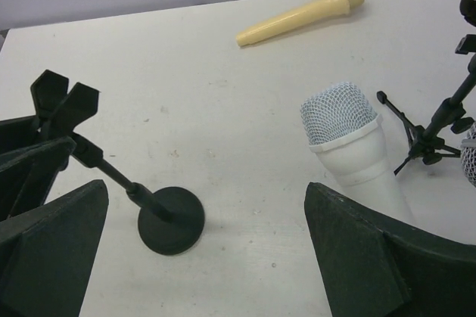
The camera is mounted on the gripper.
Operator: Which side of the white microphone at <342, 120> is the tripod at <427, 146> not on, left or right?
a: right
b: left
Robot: b
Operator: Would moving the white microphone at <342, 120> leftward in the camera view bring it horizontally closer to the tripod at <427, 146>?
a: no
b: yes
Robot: a
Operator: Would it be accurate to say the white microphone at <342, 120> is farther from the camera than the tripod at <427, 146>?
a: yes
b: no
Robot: b
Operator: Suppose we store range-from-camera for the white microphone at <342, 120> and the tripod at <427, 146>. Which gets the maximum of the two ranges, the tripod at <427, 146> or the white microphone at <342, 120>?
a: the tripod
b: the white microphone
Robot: a
